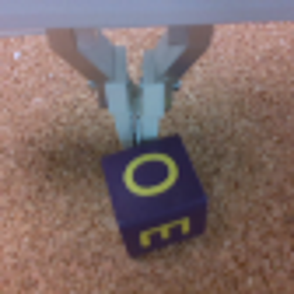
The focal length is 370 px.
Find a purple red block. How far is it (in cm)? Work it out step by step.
Pixel: (152, 194)
Endpoints: (113, 209), (194, 179)
Apparent size = sqrt((194 - 113)**2 + (209 - 179)**2) = 86 px
True size ~ 3.3 cm
Depth = focal length * true size / apparent size = 370 * 3.3 / 86 = 14.2 cm
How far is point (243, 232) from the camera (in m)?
0.16
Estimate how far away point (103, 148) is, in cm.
19.4
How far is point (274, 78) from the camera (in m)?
0.21
